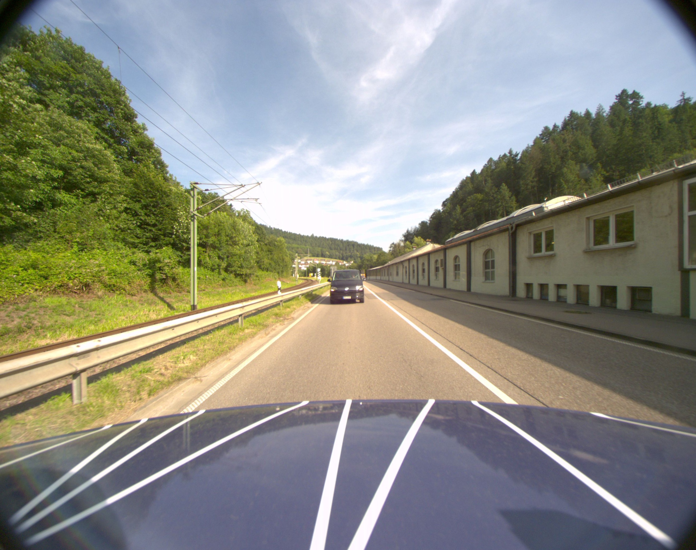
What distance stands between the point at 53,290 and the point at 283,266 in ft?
197

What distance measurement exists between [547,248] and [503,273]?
8.03 feet

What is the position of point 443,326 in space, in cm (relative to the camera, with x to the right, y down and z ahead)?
(293, 152, 758)

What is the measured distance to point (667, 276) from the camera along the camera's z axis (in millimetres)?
7043

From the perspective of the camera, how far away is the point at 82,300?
1344 centimetres

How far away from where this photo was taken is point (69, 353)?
6.01m

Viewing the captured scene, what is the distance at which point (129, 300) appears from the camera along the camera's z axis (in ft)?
53.5

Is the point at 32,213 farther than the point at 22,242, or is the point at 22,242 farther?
the point at 32,213

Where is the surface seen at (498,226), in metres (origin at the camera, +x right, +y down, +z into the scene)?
(15.03, -5.14, 24.69)

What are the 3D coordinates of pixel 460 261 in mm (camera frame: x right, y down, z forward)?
(9292, -1330, 20340)

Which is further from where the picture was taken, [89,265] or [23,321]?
[89,265]

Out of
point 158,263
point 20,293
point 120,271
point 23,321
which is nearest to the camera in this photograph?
point 23,321

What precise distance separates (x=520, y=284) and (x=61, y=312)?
22441 millimetres

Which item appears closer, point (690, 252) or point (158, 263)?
point (690, 252)

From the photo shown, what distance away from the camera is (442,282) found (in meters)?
24.5

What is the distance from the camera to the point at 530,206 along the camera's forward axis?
21.8m

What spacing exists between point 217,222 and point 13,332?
24041 mm

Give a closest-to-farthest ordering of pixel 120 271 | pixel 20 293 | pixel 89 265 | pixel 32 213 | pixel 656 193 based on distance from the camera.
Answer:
pixel 656 193 → pixel 20 293 → pixel 89 265 → pixel 120 271 → pixel 32 213

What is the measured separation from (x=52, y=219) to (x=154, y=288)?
9371mm

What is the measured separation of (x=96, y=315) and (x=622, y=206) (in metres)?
22.5

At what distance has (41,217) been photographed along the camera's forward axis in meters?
18.5

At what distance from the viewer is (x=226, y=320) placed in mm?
5867

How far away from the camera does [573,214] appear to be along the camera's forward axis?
999cm
